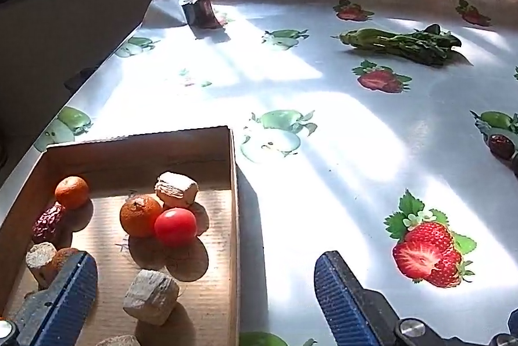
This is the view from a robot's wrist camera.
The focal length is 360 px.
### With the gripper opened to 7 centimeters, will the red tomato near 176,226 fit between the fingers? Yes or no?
Yes

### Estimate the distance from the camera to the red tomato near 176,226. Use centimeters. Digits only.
26.3

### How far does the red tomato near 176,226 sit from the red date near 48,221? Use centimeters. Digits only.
11.7

